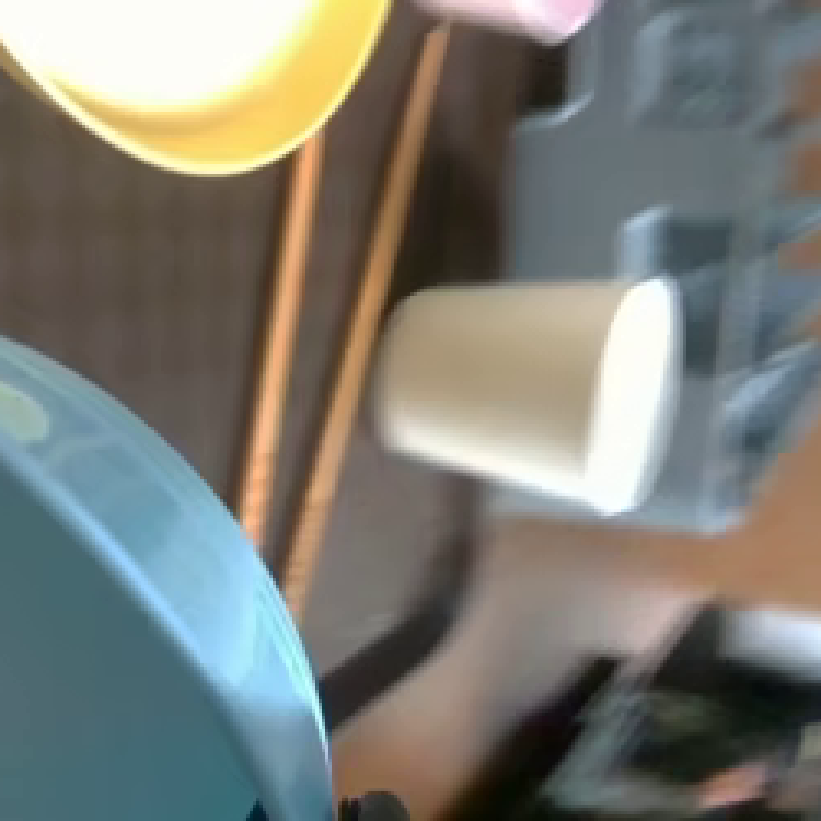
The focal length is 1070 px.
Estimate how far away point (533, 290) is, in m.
0.345
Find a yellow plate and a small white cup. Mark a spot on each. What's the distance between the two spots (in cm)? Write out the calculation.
Yellow plate: pixel (192, 37), depth ≈ 25.4 cm
Small white cup: pixel (527, 366), depth ≈ 33.0 cm
Gap in the image plane ≈ 11.9 cm
Depth gap = 33.0 − 25.4 = 7.6 cm
Distance = √(gap in the image plane² + depth gap²) = √(11.9² + 7.6²) = 14.1 cm
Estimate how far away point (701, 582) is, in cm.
92.1
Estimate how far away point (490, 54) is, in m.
0.401
